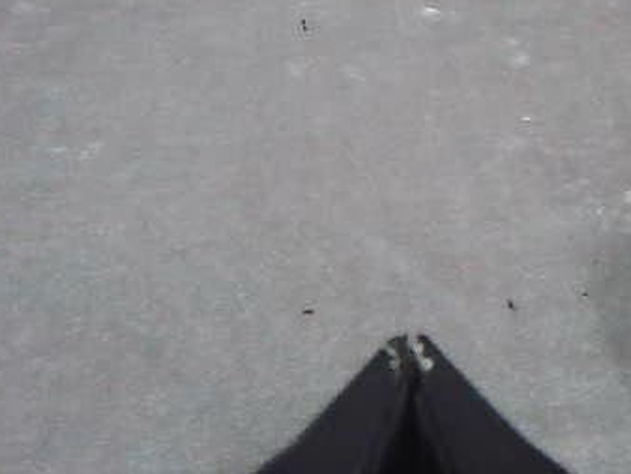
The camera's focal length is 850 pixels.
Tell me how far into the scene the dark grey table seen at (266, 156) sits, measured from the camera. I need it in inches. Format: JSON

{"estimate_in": 15.4}

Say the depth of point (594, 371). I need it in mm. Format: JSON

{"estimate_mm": 276}

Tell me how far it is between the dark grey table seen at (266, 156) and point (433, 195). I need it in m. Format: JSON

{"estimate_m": 0.082}

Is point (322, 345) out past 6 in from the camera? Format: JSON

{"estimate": true}

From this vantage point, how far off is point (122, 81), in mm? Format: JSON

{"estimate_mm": 458}

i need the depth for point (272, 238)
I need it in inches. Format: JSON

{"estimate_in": 13.5}

